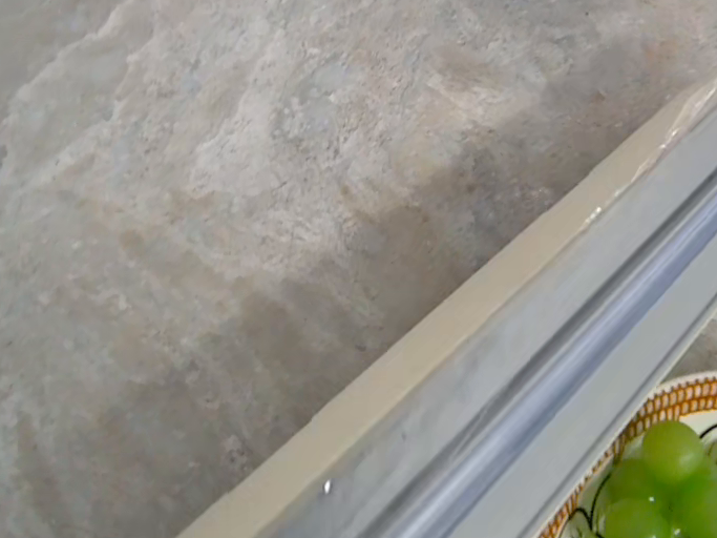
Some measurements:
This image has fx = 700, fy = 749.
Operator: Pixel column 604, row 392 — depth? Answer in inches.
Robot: 8.3 in
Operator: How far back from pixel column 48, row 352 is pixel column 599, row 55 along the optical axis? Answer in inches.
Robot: 4.2 in
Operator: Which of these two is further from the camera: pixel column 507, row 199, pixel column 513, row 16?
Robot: Pixel column 513, row 16
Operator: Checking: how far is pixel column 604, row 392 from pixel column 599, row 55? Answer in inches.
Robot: 8.0 in
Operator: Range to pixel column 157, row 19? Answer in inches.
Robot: 11.9 in
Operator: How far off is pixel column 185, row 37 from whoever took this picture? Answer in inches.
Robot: 11.9 in
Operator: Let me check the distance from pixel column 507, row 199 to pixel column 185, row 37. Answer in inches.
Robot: 6.0 in
